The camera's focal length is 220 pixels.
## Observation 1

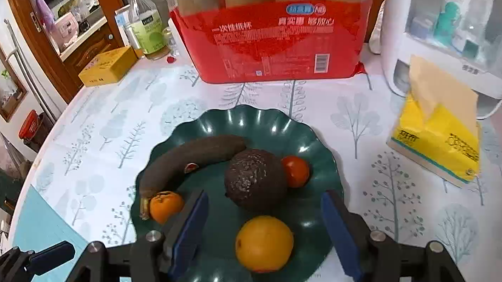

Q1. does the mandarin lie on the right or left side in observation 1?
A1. Left

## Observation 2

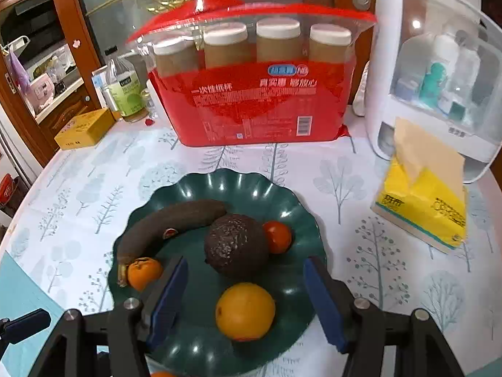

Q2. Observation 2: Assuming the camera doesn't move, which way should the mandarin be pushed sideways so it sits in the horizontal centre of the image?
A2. Right

